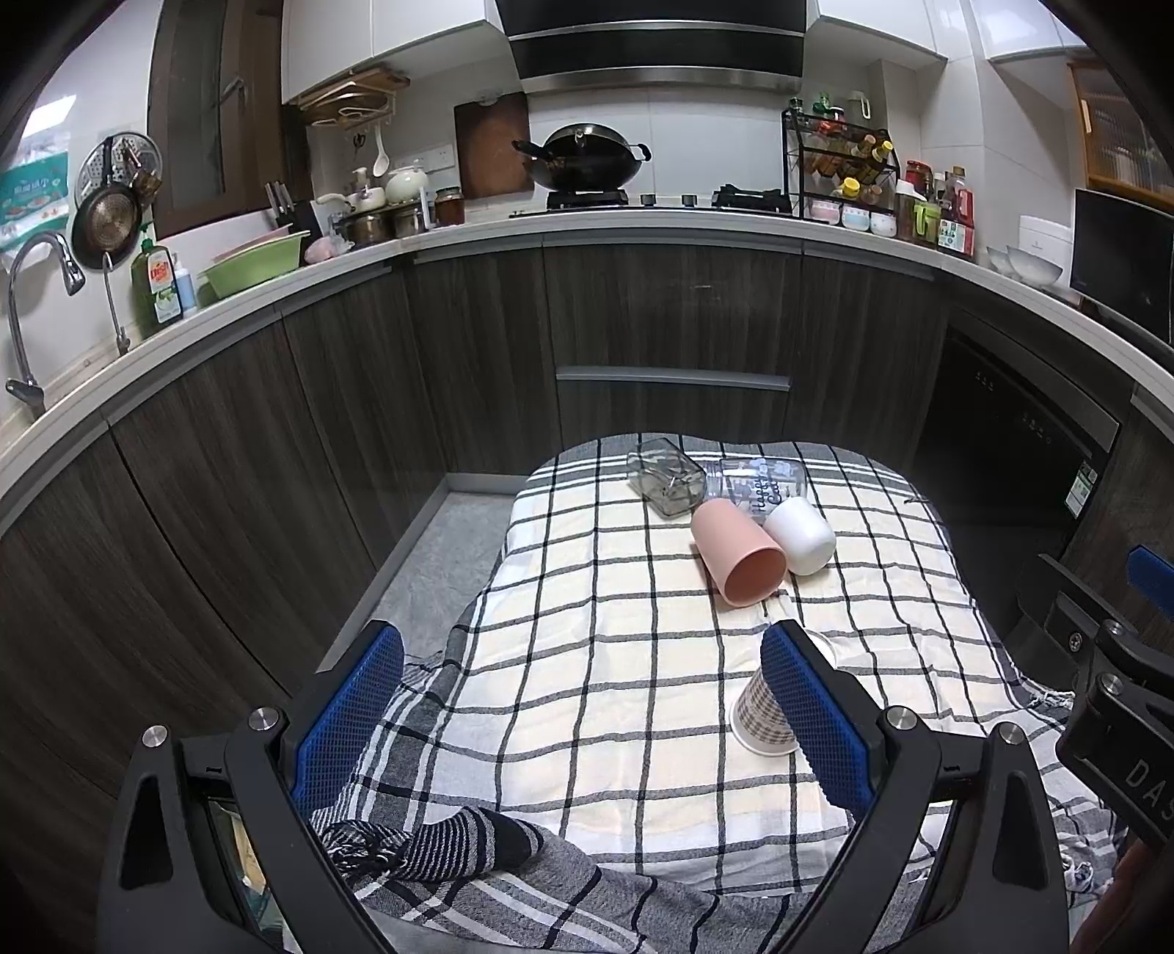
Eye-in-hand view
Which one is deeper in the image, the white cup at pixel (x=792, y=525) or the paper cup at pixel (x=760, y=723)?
the white cup
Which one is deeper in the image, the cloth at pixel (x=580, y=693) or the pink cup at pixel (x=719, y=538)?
the pink cup
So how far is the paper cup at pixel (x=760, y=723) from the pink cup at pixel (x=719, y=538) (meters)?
roughly 0.191 m
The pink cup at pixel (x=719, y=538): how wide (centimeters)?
roughly 6.6 cm
